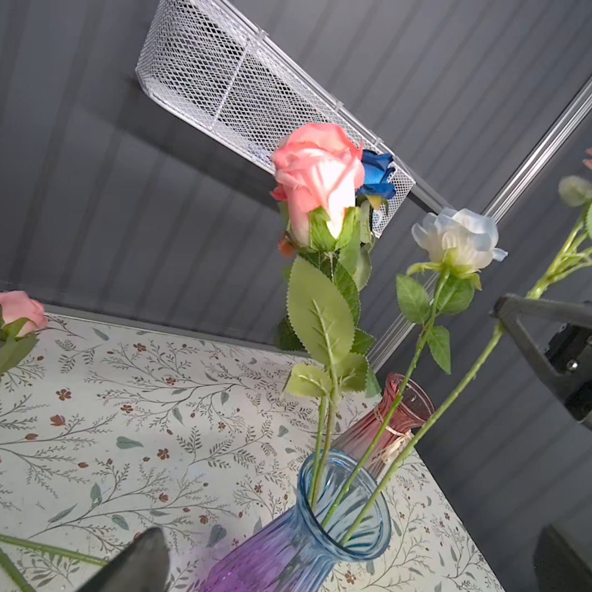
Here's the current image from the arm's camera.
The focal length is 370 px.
Would a small move of the gripper to the camera's right take it farther from the vase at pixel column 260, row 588? Yes
Suppose I flip the picture like a mirror. Where does the vase land relative to the white rose at pixel column 456, row 237: left or right? Right
Would the white rose at pixel column 456, row 237 have to move rightward in the picture to reach its centre? No
Which of the vase or the white rose at pixel column 456, row 237 sits with a smaller gap to the image's upper border? The white rose
